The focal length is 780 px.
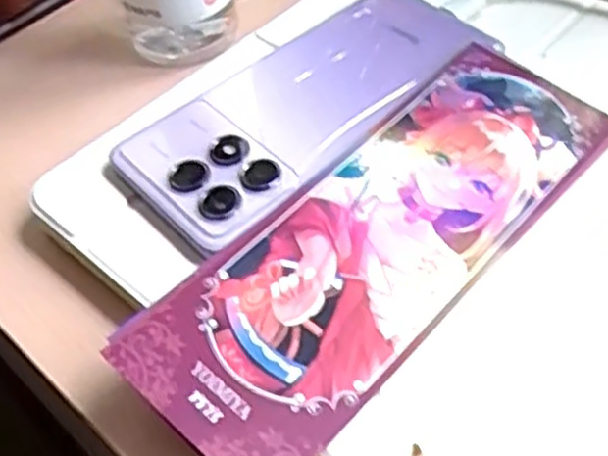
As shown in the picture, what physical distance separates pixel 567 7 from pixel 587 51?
3.0cm

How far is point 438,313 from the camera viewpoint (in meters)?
0.250

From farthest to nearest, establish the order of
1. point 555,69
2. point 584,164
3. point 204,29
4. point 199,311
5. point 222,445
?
point 204,29 → point 555,69 → point 584,164 → point 199,311 → point 222,445

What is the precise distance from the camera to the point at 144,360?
0.792ft

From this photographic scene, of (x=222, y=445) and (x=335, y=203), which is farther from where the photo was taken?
(x=335, y=203)

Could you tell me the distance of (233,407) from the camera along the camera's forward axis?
232 millimetres

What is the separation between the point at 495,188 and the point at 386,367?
81 mm

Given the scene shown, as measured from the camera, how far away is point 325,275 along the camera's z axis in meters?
0.258

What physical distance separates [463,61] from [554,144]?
0.179ft

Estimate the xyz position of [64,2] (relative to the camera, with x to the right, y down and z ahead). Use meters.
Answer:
(-0.129, -0.121, 0.417)

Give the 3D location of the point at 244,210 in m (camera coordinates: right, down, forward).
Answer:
(-0.021, -0.006, 0.275)

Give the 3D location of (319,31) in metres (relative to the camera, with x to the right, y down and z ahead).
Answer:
(0.007, -0.087, 0.341)

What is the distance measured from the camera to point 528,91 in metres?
0.306

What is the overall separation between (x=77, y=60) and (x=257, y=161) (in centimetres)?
14.9

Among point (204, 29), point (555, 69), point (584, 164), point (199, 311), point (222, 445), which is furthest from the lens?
point (204, 29)

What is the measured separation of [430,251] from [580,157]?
0.072 meters

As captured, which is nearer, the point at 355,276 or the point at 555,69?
the point at 355,276

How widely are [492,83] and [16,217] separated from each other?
19.9 centimetres

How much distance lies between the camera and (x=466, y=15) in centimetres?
34.5

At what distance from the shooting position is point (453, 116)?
0.976 feet

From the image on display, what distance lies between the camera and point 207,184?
28.4cm

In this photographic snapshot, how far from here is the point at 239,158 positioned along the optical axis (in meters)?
0.291
